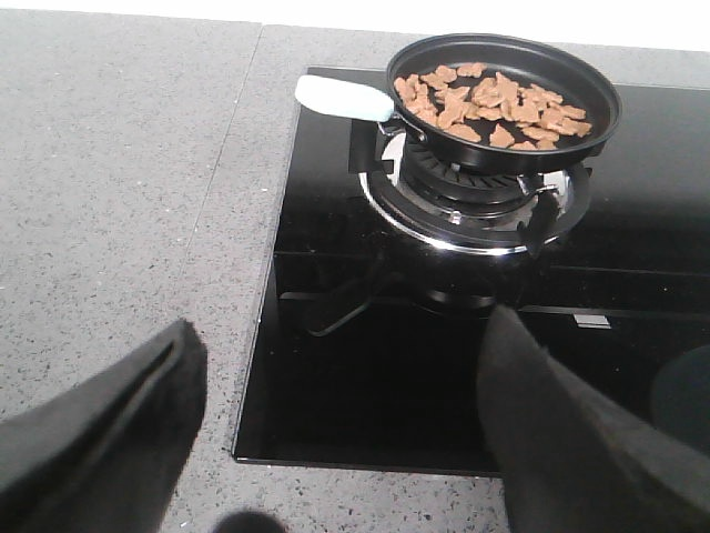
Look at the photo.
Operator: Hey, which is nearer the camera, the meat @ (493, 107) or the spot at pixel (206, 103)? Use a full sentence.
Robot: Comparing how far the meat @ (493, 107) and the spot at pixel (206, 103) are from the camera, the nearer is the meat @ (493, 107).
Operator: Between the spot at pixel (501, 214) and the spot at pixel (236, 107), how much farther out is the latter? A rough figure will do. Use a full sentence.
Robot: From the viewpoint, the spot at pixel (236, 107) is farther than the spot at pixel (501, 214) by approximately 12cm.
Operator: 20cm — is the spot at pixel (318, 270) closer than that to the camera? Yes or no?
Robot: No
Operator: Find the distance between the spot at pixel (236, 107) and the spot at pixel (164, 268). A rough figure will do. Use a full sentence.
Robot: distance from the spot at pixel (236, 107) to the spot at pixel (164, 268) is roughly 21cm
